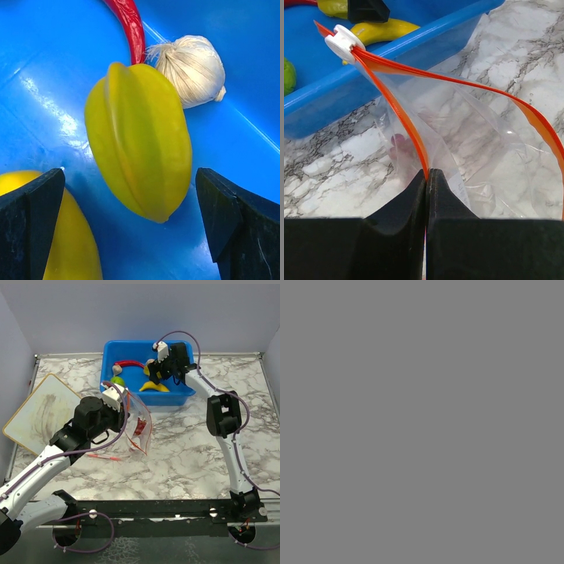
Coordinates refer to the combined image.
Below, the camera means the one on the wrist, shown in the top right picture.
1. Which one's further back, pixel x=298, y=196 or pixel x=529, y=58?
Pixel x=529, y=58 is further.
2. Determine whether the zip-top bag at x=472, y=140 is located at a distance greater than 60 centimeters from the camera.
no
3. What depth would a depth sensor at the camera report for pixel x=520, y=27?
Somewhere near 47.6 centimeters.
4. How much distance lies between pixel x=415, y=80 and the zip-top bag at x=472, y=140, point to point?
Looks like 13.6 centimeters.
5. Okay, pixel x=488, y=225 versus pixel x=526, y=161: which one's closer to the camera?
It's pixel x=488, y=225.
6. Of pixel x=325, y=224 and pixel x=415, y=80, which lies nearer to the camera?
Pixel x=325, y=224 is nearer.
